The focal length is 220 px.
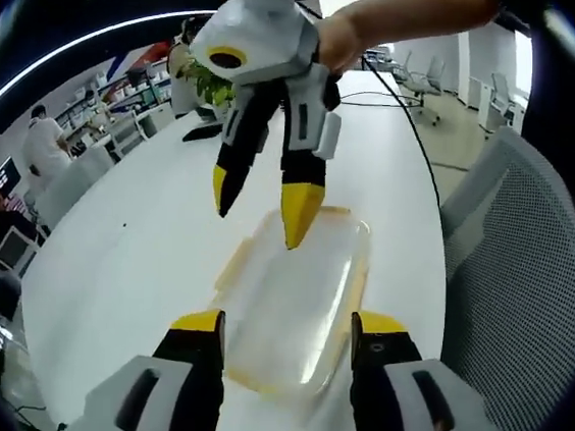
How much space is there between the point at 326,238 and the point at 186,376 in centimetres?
24.7

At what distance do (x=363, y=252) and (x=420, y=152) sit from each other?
0.313 m

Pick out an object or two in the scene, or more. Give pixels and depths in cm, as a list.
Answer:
- white bench (140, 247): 32.6 cm

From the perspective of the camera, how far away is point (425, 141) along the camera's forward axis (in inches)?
79.52

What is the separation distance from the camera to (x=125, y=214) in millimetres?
417

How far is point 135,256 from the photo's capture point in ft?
1.018

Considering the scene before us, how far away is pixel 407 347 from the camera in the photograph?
0.215 ft

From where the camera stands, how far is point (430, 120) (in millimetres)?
2447

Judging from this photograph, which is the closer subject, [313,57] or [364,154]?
[313,57]

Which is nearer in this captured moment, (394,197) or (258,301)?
(258,301)

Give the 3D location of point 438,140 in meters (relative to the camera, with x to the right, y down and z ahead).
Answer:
(1.829, -0.907, 2.020)

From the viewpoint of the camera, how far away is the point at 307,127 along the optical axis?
131 millimetres

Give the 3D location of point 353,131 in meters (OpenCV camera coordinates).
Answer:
(0.168, -0.214, 0.507)

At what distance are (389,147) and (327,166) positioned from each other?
0.547 feet

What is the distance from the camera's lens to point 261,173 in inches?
16.66

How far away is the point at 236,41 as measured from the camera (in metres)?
0.095

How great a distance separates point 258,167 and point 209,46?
34.5 cm

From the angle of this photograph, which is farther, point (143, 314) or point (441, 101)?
point (441, 101)
